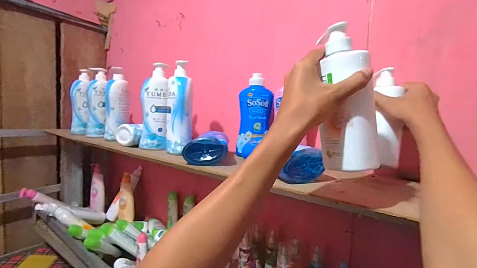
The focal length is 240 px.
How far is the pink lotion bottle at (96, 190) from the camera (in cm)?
107.7
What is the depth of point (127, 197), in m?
0.94
